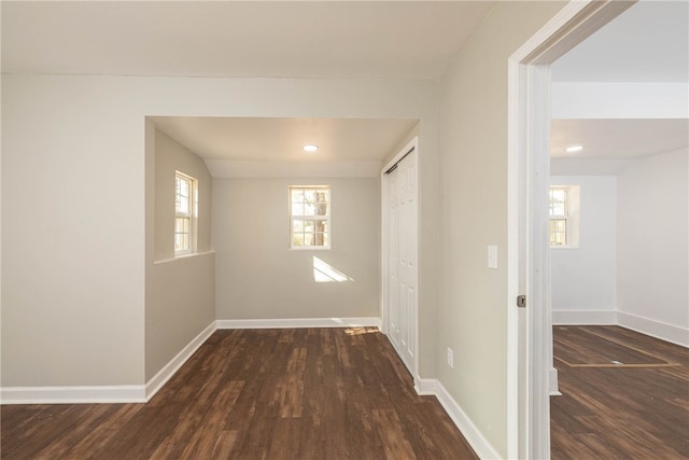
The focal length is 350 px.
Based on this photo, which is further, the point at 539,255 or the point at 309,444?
the point at 309,444

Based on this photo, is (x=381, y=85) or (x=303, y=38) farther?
(x=381, y=85)

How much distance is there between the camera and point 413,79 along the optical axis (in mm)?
2771

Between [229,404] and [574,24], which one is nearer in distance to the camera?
[574,24]

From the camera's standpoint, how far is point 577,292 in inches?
195

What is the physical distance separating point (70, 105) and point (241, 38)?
1530 mm

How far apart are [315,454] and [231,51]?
2.59m

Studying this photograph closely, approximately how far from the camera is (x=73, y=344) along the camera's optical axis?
8.68ft

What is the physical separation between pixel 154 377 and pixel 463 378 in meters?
2.40

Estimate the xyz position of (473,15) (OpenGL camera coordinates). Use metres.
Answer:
(0.73, 1.22, -1.96)

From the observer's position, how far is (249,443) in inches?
83.0

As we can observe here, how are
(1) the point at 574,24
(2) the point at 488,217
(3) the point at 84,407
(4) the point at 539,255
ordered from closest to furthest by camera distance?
(1) the point at 574,24 → (4) the point at 539,255 → (2) the point at 488,217 → (3) the point at 84,407

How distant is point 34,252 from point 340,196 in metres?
3.18

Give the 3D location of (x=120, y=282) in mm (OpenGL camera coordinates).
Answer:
(-1722, -405, -2656)

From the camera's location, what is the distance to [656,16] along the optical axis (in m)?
1.93

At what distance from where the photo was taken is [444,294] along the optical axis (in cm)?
263

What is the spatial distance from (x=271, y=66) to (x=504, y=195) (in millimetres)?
1877

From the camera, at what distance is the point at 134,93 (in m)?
2.67

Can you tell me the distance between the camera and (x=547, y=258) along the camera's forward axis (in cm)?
163

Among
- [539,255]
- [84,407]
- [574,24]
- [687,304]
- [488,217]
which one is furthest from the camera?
[687,304]

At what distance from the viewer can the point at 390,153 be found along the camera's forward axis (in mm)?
3932

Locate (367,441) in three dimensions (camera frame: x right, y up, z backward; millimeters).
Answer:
(142, -1294, -2123)

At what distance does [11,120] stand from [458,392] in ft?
12.5
